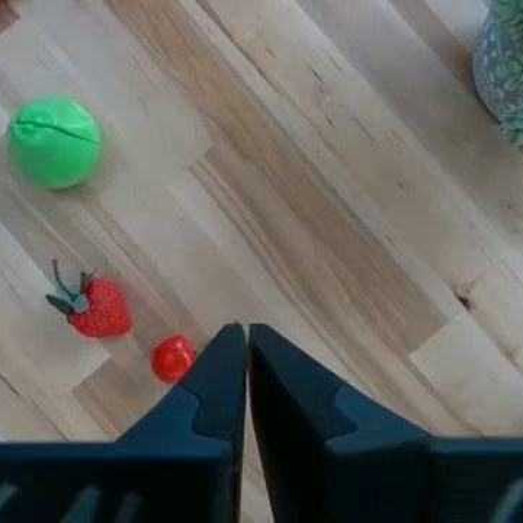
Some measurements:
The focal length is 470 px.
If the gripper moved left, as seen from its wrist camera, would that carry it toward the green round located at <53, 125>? yes
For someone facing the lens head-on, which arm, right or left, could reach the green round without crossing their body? right
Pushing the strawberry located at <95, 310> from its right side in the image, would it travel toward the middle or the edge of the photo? the edge
